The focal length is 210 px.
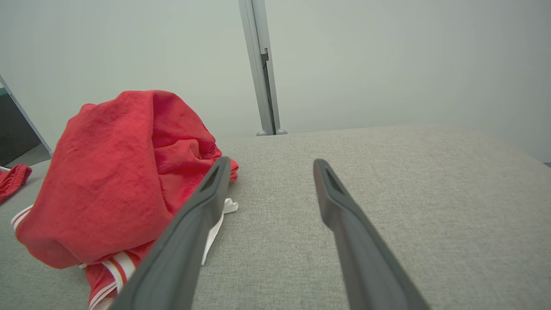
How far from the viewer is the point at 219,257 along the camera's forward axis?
0.195 m

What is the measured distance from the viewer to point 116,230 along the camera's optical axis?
0.155 metres

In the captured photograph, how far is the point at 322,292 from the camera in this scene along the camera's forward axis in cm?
16.1

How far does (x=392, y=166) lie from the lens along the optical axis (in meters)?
0.278

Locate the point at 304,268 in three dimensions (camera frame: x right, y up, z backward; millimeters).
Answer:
(26, -99, -178)

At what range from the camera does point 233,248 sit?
0.202 metres

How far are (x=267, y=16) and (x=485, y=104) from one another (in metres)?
0.670

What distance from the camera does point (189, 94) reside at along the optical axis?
0.687 metres

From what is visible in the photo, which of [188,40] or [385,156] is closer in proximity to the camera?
[385,156]

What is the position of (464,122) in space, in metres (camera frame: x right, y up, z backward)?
(0.577, 0.091, -0.622)

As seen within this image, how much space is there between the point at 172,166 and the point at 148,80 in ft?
2.050

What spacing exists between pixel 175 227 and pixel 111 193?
127 millimetres

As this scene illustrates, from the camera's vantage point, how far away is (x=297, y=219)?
0.727 ft

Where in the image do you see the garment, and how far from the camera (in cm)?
(112,172), 15.9 cm

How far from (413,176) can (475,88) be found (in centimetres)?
54.5

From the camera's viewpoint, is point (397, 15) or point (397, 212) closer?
point (397, 212)

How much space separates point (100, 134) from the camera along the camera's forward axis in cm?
16.6

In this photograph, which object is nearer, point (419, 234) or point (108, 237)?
point (108, 237)
